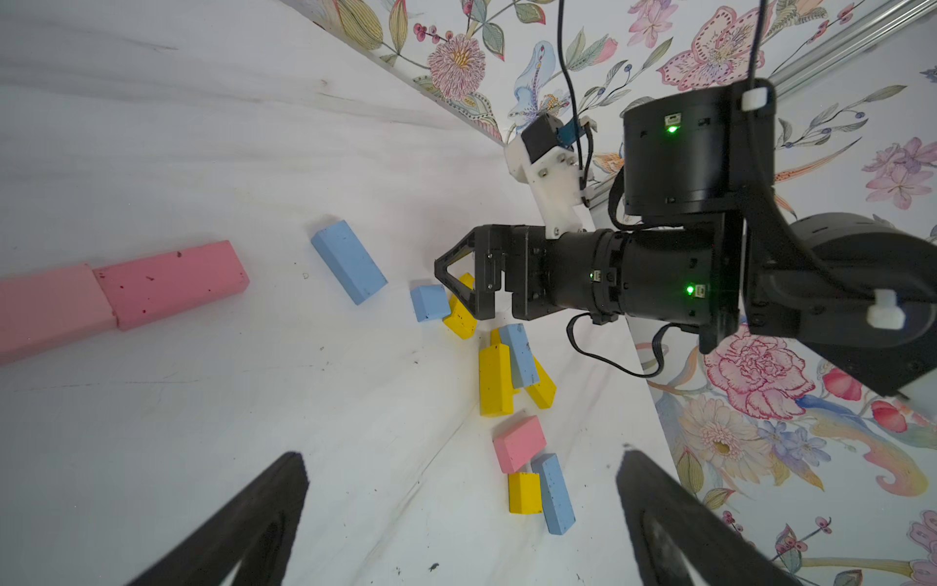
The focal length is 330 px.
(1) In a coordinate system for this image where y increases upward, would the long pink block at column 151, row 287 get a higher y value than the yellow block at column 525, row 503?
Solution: yes
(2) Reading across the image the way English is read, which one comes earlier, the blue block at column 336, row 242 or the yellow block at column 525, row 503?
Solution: the blue block
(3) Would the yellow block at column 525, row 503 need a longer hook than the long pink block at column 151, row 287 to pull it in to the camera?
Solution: yes
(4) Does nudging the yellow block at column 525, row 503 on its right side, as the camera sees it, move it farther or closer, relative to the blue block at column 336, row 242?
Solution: closer
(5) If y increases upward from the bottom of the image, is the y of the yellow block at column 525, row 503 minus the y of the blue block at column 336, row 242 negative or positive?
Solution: negative
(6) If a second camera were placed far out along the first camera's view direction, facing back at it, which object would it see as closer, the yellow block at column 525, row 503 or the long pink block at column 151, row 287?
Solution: the yellow block
